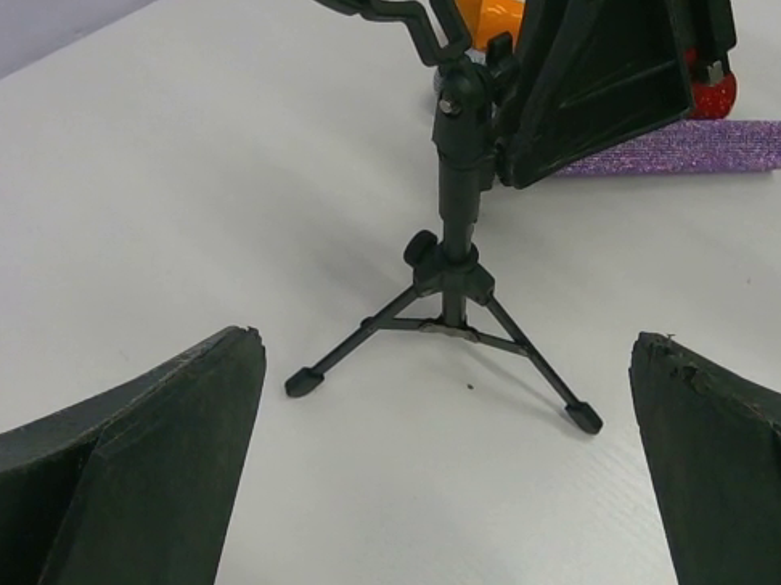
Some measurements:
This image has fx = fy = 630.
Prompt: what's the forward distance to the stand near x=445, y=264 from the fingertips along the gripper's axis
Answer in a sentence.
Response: In the pointing direction, the distance still to close between the jaws and the stand near x=445, y=264 is 5.0 inches.

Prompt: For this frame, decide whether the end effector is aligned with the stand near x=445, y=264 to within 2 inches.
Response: Nope.

